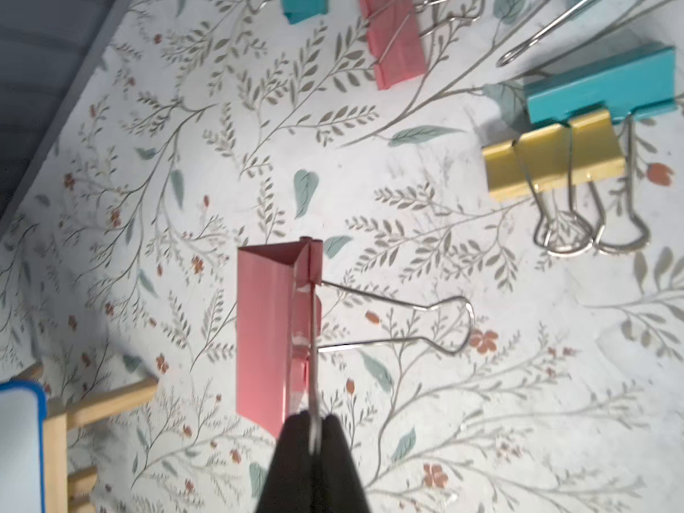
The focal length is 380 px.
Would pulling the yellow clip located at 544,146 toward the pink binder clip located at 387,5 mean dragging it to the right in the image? no
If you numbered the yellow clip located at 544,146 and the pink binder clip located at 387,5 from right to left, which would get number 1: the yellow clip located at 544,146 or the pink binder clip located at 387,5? the yellow clip
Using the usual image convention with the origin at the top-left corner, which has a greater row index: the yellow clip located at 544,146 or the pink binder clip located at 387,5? the yellow clip
